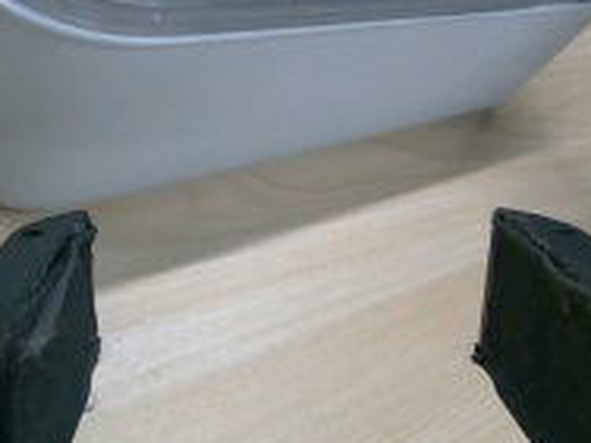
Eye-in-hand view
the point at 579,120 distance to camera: 425 millimetres.
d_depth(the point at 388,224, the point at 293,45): 98 millimetres.
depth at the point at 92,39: 142 millimetres.
